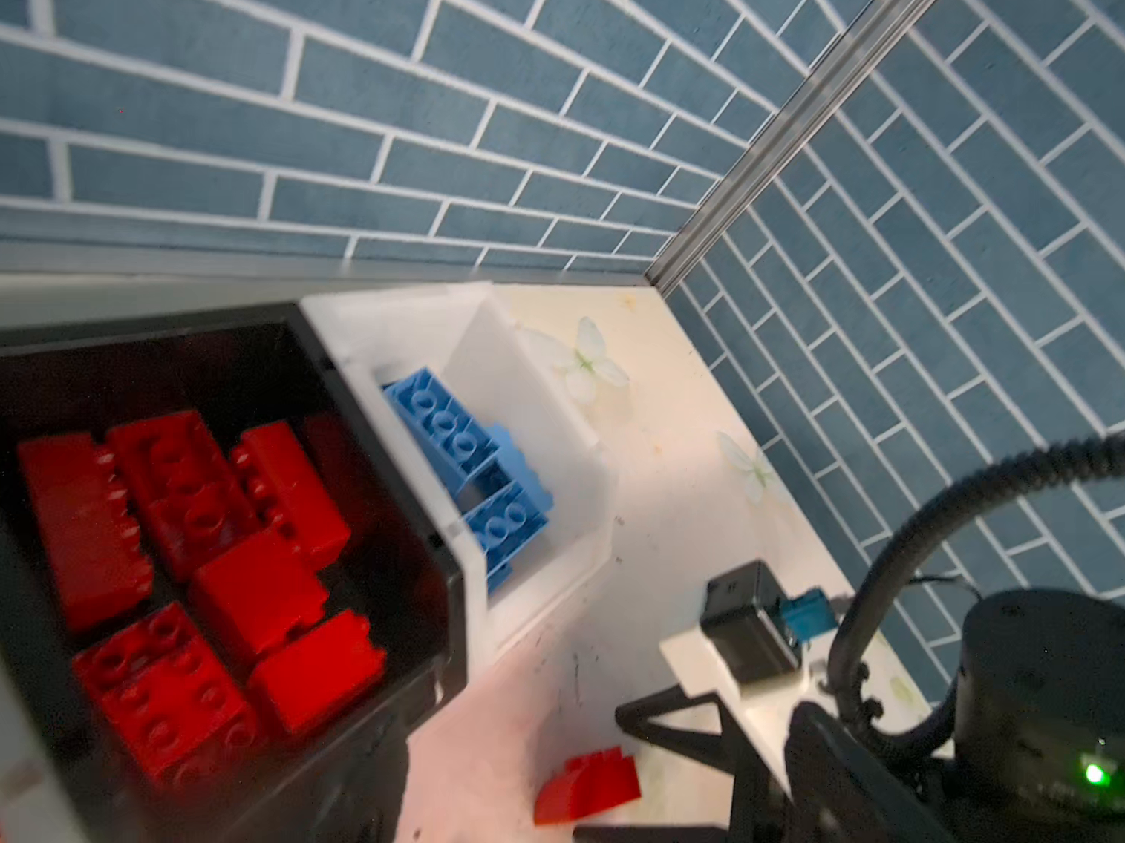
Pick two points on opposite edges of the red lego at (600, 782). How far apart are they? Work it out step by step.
Actual size ≈ 5.3 cm
Edge pixels: (535, 801), (637, 772)
Apparent size = √((637 − 535)² + (801 − 772)²) = 106 px
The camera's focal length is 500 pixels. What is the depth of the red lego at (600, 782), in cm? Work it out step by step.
Depth = focal length × actual size ÷ apparent size = 500 × 5.3 ÷ 106 = 25.0 cm
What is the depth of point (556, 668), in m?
0.30
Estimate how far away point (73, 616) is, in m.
0.17
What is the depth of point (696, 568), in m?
0.42
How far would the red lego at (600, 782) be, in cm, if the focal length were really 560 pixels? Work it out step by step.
Depth = focal length × actual size ÷ apparent size = 560 × 5.3 ÷ 106 = 28.0 cm
